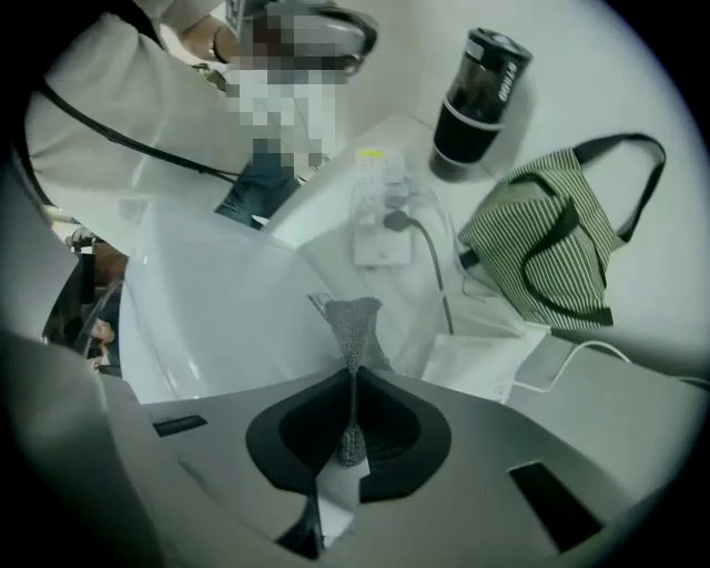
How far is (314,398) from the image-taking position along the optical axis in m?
0.08

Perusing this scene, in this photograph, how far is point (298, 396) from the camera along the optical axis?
0.07m

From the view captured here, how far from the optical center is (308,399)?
7.4 cm

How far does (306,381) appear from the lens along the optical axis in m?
0.09

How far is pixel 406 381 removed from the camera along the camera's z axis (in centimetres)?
9.1

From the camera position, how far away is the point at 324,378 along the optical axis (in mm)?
93

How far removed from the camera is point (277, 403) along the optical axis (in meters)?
0.07

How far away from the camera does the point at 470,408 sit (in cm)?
6.6

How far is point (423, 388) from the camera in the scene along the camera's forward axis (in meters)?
0.08
